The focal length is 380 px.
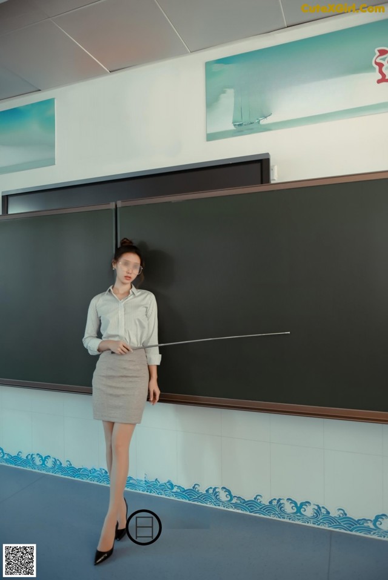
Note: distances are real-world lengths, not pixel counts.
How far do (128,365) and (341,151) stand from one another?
1681 millimetres

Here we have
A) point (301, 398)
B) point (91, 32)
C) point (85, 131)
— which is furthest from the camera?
point (85, 131)

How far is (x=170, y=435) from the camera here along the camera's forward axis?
2.53m

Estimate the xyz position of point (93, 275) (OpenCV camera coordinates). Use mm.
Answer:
(-635, -90, 2395)

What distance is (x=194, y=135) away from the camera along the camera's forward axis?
2477 mm

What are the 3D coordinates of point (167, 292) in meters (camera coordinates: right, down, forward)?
(-0.16, 0.01, 2.22)

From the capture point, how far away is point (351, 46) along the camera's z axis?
2.12 m

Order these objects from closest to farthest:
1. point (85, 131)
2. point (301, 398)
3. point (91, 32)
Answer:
point (301, 398) → point (91, 32) → point (85, 131)

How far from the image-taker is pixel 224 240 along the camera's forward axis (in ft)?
6.88

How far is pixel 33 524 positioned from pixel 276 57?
10.3 ft

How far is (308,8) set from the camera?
2.11 m

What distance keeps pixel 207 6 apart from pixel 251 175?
93cm

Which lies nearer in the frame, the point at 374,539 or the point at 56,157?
the point at 374,539

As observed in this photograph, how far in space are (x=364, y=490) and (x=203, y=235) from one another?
1.68m

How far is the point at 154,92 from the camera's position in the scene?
257 cm

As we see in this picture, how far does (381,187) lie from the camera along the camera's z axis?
1819mm

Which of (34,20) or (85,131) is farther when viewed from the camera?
(85,131)

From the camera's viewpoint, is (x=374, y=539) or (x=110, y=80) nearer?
(x=374, y=539)

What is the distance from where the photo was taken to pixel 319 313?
1902 millimetres

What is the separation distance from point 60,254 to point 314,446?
1957 millimetres

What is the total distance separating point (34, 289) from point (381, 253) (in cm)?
210

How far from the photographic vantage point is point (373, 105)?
209 centimetres

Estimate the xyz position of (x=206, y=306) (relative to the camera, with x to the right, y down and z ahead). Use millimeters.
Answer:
(69, 93, 2117)
